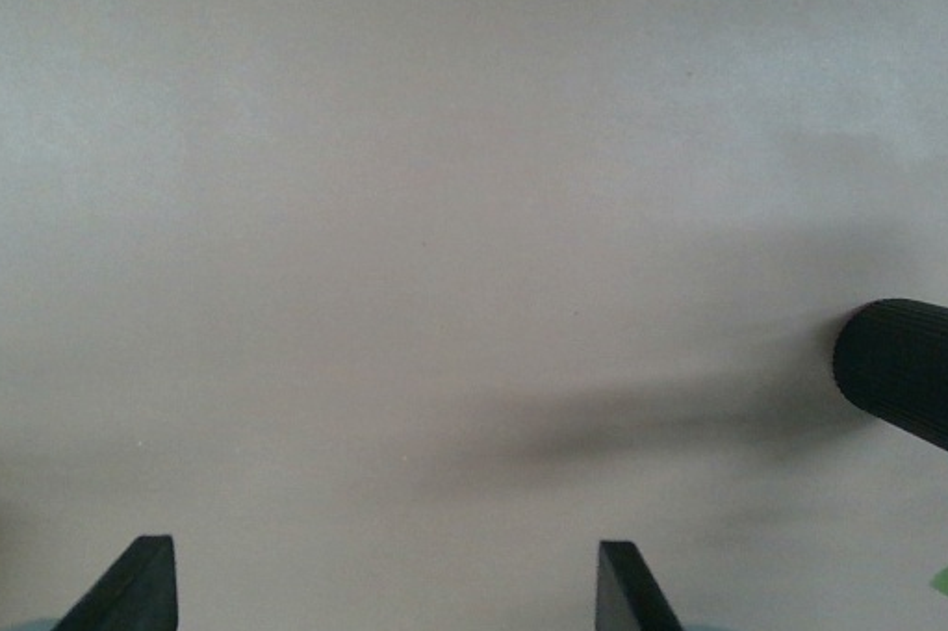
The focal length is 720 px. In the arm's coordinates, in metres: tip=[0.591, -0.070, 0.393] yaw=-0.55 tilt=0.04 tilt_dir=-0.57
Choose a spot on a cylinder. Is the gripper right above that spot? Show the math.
Cylinder: at (937, 383)
Going straight down, the gripper lands at: (403, 312)
Error right in the image ≈ 0.344 m
Error up in the image ≈ -0.038 m
Image right, in the arm's axes = (cos(yaw), sin(yaw)) = (cos(-0.55), sin(-0.55)) = (0.853, -0.523)
Image up, in the arm's axes = (-sin(yaw), cos(yaw)) = (0.523, 0.853)
Move = error right * image right + error up * image up = 0.344 * (0.853, -0.523) + (-0.038) * (0.523, 0.853) = (0.274, -0.212) m
Target = tip + move = (0.591, -0.070) + (0.274, -0.212) = (0.865, -0.282) m
Distance to move = sqrt(0.274^2 + (-0.212)^2) = 0.346 m
Lined up (within 0.02 m)? 0.346 >= 0.02, so no
